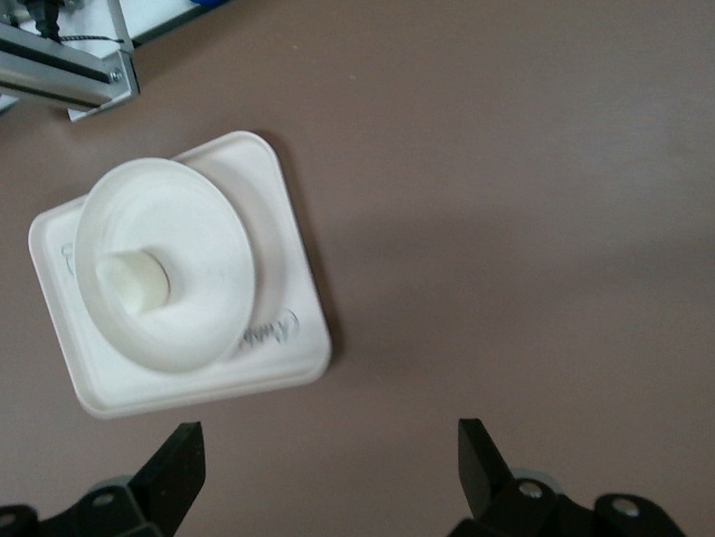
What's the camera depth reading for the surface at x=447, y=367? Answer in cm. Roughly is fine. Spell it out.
Thirty-five centimetres.
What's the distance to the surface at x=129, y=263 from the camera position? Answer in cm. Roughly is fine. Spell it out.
Forty-one centimetres.
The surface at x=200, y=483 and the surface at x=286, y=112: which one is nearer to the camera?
The surface at x=200, y=483.
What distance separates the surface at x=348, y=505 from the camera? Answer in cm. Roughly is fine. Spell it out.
Thirty-nine centimetres.
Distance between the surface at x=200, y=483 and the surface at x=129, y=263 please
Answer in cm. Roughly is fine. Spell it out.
Thirty-three centimetres.
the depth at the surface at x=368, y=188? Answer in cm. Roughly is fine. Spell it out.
Thirty-five centimetres.
